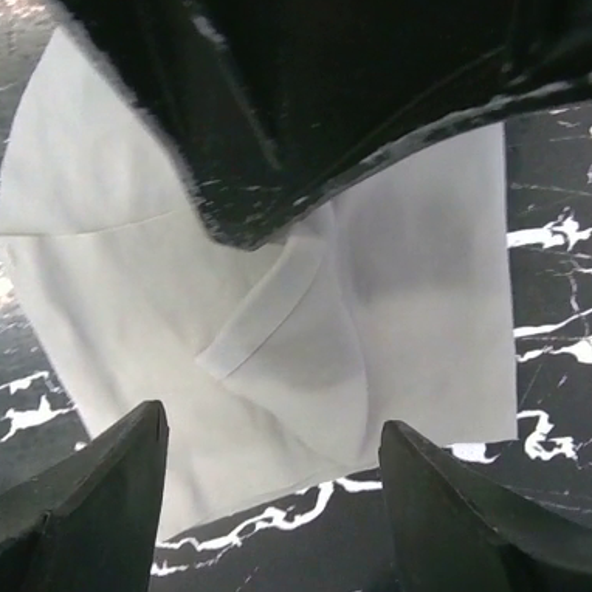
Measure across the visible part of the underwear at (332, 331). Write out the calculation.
Real size ≈ 18.9 cm
Opposite edges: (0, 262), (514, 369)
Size in pixels = √((514 - 0)² + (369 - 262)²) = 525 px
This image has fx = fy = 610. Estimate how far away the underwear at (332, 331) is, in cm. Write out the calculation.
Distance = focal length · real size / size in pixels = 610 · 18.9 / 525 = 22.0 cm
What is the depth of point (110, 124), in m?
0.196
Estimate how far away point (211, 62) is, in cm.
9.2
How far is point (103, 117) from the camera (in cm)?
19.5
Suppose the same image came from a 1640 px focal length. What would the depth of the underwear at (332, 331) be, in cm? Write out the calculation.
Distance = focal length · real size / size in pixels = 1640 · 18.9 / 525 = 59.0 cm
